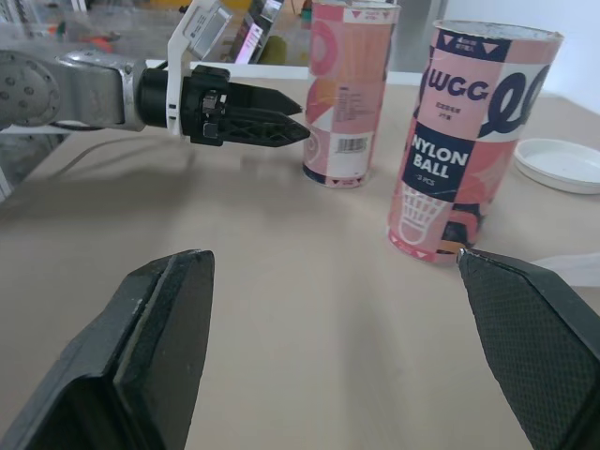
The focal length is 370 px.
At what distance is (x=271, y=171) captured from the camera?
35.4cm

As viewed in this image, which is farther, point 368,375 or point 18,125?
point 18,125

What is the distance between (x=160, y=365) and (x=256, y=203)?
0.250 meters

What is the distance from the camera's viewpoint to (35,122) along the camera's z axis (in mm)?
288

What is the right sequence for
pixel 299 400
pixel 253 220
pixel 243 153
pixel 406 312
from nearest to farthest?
1. pixel 299 400
2. pixel 406 312
3. pixel 253 220
4. pixel 243 153

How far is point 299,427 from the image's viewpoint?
16.3cm

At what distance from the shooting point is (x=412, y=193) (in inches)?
9.58

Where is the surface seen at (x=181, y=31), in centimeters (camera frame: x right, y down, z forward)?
(-8.9, -14.3, 26.9)

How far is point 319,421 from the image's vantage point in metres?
0.166

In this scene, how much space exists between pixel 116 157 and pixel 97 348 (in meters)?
0.344

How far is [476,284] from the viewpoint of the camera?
0.298 feet

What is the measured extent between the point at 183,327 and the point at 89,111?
0.293 m

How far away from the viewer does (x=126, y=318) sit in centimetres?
6.1

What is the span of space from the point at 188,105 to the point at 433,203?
204 mm

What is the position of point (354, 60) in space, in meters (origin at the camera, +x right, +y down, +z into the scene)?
(0.040, -0.125, 0.278)

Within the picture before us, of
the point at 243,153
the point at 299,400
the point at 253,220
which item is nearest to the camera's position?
the point at 299,400

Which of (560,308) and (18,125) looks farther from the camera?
(18,125)

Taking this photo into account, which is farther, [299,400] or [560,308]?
[299,400]

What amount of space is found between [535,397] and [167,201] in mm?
283

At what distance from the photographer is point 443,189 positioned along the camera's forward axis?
228mm

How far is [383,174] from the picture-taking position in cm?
36.8

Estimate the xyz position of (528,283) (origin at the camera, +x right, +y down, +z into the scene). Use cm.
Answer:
(4.5, 1.2, 7.2)

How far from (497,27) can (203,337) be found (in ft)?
0.786
